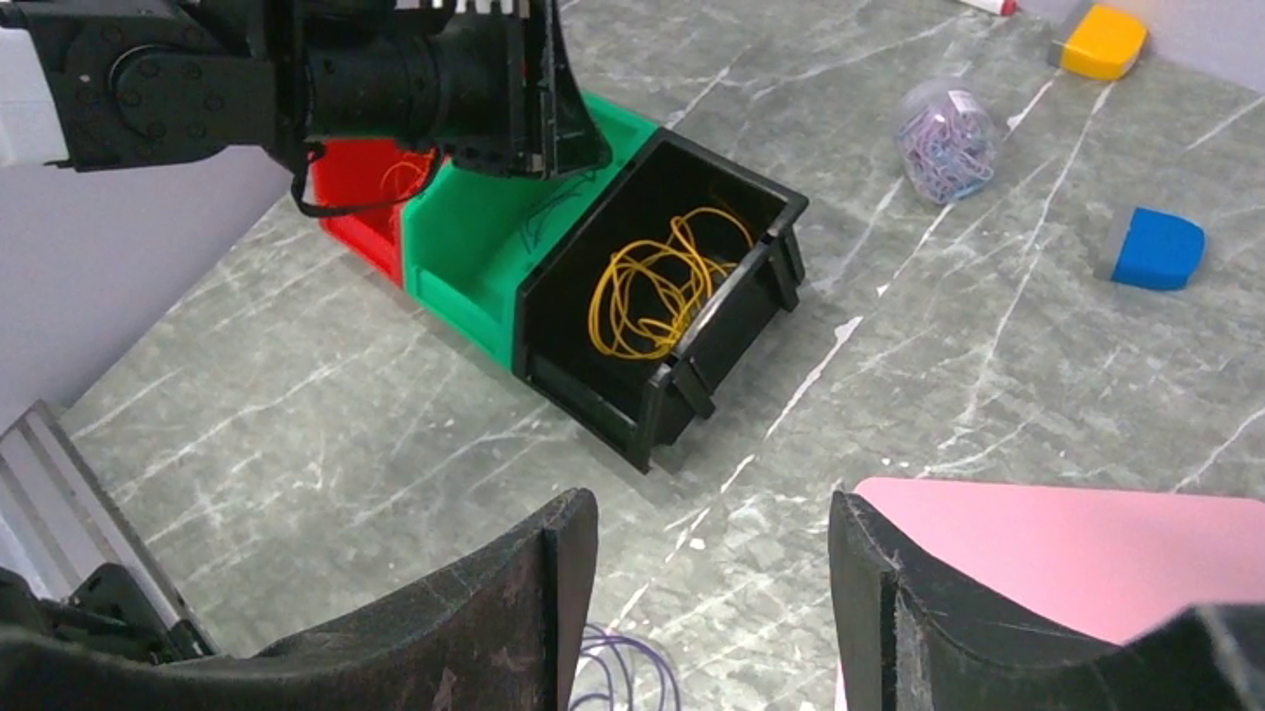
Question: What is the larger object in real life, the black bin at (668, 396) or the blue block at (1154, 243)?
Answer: black bin

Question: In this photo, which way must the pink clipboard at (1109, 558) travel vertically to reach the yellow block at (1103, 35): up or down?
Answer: up

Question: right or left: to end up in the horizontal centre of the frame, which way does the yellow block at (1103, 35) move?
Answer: left

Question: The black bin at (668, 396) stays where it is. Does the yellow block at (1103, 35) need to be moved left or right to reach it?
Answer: left

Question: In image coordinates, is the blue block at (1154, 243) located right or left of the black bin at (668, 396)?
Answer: right

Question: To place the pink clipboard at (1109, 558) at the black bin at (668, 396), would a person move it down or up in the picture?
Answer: up

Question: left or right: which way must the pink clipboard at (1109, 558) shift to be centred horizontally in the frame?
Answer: left

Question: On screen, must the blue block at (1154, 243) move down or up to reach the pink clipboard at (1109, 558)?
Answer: down

